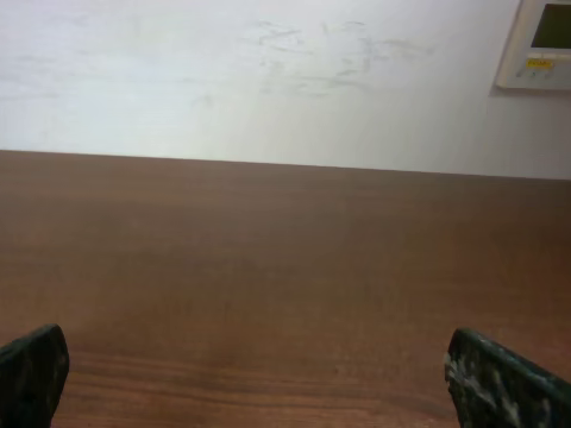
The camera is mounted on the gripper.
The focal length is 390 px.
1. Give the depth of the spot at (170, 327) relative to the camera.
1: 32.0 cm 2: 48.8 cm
1
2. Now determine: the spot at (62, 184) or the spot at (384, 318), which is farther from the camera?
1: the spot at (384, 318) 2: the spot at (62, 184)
2
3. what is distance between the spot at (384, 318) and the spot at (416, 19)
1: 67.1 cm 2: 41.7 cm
2
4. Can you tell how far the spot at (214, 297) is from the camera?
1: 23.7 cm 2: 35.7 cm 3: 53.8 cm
2
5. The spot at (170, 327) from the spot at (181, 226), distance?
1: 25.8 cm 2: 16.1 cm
2
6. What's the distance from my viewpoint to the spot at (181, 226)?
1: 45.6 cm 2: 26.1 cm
1
